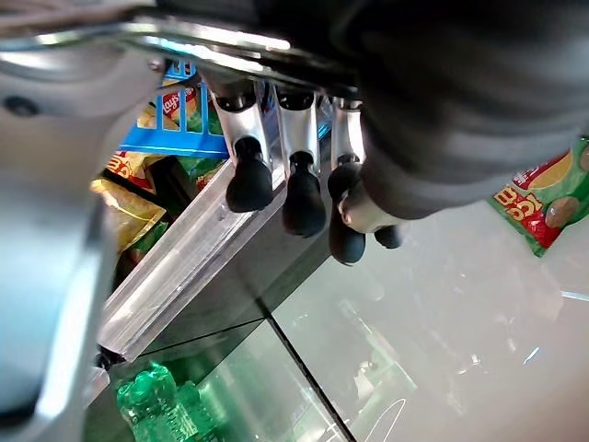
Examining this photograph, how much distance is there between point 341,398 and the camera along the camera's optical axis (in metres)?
0.577

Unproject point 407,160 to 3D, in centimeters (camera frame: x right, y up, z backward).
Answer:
(2.3, 1.7, -6.4)

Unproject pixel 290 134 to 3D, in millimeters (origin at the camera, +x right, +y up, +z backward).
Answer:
(-5, 48, -135)

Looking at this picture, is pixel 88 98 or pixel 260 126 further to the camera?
pixel 260 126

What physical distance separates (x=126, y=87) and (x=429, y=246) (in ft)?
1.694

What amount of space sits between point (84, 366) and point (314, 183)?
0.343 feet

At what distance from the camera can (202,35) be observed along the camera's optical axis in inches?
2.37

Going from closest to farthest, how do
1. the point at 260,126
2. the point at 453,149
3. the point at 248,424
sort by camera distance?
the point at 453,149 → the point at 260,126 → the point at 248,424

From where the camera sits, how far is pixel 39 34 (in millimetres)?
53

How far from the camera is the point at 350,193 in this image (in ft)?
0.333

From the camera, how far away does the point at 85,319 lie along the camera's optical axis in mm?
64

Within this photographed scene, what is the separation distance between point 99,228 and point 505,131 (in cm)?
8.7

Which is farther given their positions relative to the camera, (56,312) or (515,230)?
(515,230)

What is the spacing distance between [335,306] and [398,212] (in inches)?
20.48

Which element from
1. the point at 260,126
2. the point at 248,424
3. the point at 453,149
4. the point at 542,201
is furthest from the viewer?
the point at 248,424

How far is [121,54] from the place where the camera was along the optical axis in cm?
6.1

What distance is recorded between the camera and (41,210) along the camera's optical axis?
0.195 ft

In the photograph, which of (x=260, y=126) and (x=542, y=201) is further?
(x=542, y=201)

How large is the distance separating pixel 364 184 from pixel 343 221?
0.099 ft

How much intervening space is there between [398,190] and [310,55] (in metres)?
0.037

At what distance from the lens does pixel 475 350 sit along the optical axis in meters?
0.487

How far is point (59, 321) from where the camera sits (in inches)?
2.38

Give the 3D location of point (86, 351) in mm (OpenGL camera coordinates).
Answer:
(-49, -26, -66)
